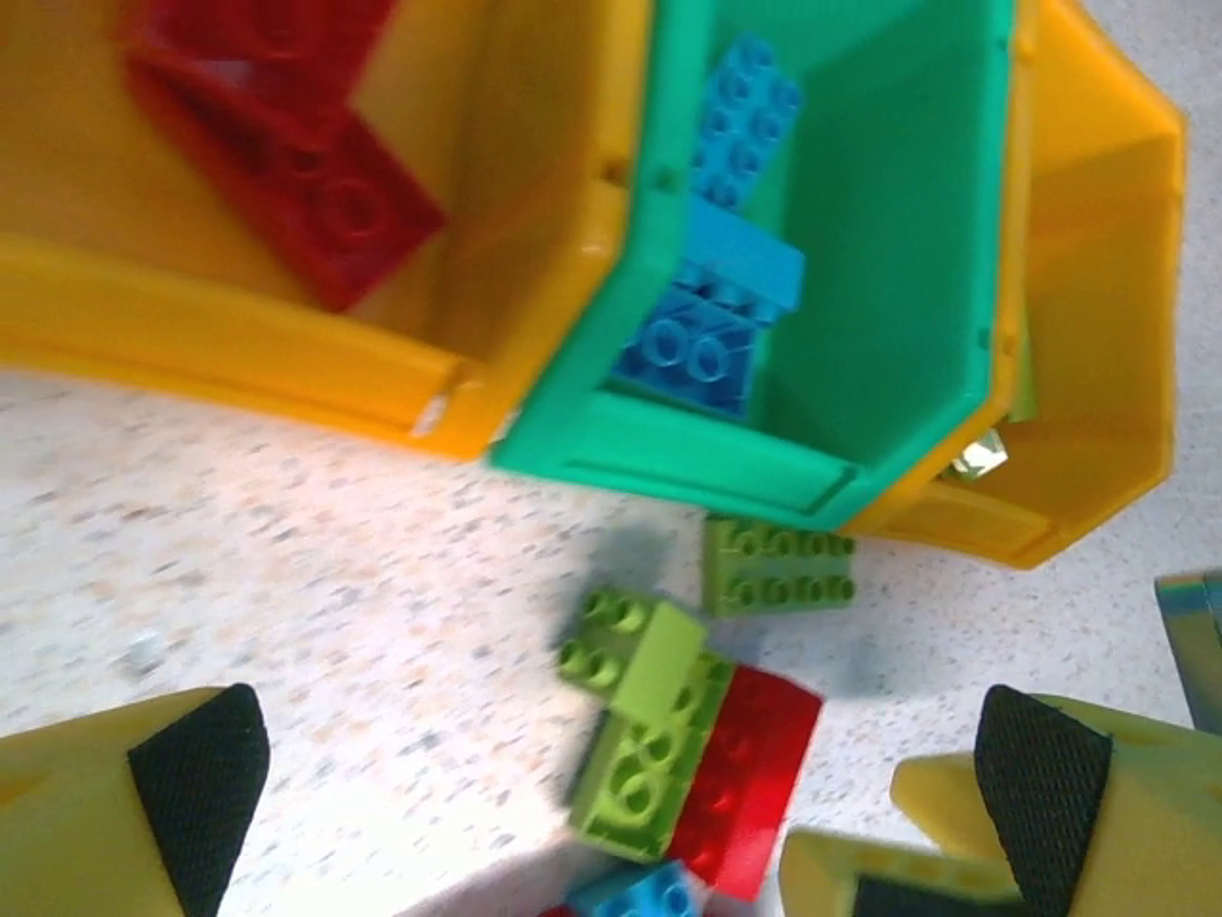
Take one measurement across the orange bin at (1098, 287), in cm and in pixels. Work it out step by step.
Actual span ≈ 18.4 cm
Opposite edges: (990, 561), (1155, 91)
Span in the image = √((1155 - 990)² + (561 - 91)²) = 498 px
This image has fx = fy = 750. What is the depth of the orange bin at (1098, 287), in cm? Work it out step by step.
Depth = focal length · actual span / span in the image = 750 · 18.4 / 498 = 27.7 cm
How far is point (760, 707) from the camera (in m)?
0.227
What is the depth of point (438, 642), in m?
0.201
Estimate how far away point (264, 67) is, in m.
0.147
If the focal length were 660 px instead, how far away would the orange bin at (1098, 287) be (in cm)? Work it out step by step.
Depth = focal length · actual span / span in the image = 660 · 18.4 / 498 = 24.4 cm
